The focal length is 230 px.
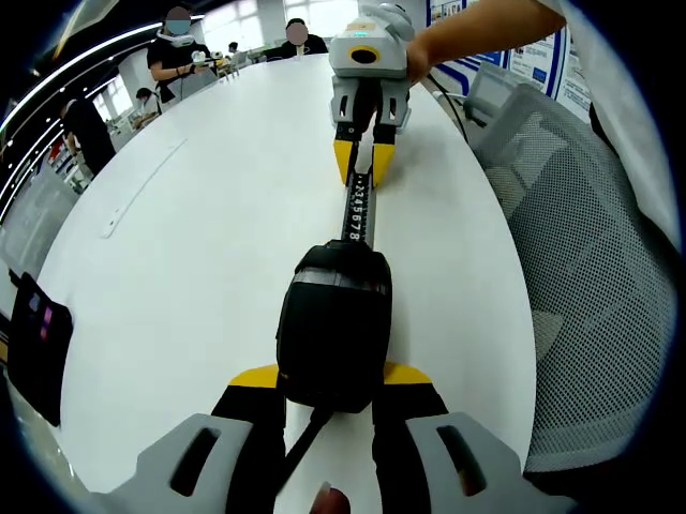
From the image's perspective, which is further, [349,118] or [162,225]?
[162,225]

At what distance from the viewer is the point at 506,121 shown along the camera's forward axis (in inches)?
8.53

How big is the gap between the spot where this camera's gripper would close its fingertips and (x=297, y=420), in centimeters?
6.2

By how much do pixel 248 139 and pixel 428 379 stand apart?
1.355 ft

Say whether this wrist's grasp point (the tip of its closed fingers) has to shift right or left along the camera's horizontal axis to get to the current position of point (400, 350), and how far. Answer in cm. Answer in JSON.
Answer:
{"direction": "right", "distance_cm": 4.2}

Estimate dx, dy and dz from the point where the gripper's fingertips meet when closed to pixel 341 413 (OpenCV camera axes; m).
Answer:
(-0.001, 0.045, 0.012)

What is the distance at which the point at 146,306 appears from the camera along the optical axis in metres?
0.176

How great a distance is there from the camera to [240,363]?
5.92 inches

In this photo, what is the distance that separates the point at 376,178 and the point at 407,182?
0.044 m

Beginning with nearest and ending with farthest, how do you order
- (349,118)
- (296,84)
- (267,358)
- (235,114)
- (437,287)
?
(267,358), (437,287), (349,118), (235,114), (296,84)

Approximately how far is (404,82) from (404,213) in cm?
14.9

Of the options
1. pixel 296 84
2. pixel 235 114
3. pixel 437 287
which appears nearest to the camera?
pixel 437 287

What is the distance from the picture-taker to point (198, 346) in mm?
157

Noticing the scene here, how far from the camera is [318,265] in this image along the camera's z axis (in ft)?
0.277

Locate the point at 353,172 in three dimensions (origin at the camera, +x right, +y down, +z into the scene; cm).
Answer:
(1.8, -9.6, 23.7)

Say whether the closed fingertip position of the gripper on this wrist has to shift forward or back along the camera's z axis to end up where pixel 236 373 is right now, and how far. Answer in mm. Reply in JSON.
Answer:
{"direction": "forward", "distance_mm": 31}

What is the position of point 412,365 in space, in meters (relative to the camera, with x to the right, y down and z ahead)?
(0.054, 0.076, 0.145)

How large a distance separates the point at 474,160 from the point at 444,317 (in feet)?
0.838

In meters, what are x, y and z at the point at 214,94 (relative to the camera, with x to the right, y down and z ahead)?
(-0.515, -0.698, 0.663)

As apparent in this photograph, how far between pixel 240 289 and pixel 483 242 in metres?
0.237

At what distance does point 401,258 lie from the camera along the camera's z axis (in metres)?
0.192

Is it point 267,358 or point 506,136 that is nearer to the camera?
point 267,358

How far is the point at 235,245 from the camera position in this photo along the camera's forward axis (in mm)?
209

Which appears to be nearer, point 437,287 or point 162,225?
point 437,287

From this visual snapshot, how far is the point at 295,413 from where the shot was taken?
13.0 cm

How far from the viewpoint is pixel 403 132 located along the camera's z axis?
12.43 inches
